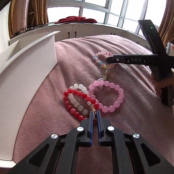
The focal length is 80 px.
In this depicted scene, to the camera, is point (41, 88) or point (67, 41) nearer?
point (41, 88)

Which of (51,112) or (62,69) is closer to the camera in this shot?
(51,112)

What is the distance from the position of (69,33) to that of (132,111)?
3.187 feet

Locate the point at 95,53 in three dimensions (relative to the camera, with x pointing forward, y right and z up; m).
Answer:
(0.272, 0.029, 0.118)

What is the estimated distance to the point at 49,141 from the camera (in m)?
0.06

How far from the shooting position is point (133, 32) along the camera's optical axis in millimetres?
1507

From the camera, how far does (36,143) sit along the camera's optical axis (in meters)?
0.09

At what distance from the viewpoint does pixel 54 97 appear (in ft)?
0.49

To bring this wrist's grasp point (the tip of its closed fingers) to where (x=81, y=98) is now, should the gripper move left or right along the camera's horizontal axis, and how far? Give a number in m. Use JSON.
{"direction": "left", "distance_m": 0.019}

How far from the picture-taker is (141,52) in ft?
1.08

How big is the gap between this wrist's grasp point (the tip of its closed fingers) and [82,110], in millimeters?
19

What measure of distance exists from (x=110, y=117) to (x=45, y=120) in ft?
0.35

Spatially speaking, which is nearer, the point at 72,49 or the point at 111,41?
the point at 72,49

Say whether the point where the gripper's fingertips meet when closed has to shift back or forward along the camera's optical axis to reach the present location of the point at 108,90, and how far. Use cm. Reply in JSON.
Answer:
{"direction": "forward", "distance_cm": 4.1}

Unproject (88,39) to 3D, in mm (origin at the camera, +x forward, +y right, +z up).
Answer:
(380, 2, 249)

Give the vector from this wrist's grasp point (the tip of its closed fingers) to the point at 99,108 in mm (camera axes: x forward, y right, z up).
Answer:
(8, 12, 7)

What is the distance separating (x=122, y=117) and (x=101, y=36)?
20.12 inches

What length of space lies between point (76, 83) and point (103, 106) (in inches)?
2.99

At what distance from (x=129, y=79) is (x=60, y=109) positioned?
0.17m

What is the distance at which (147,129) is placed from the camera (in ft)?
0.33

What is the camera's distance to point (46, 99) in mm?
145

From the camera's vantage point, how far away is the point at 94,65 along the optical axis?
227mm

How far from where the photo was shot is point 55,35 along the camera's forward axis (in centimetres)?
71.4

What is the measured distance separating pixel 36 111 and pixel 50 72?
11.3 cm

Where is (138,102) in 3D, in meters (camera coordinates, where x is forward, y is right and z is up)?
(0.142, 0.106, -0.031)

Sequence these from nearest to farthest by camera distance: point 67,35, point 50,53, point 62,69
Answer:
point 50,53 → point 62,69 → point 67,35

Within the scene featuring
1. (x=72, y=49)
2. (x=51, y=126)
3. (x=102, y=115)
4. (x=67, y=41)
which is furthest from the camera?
(x=67, y=41)
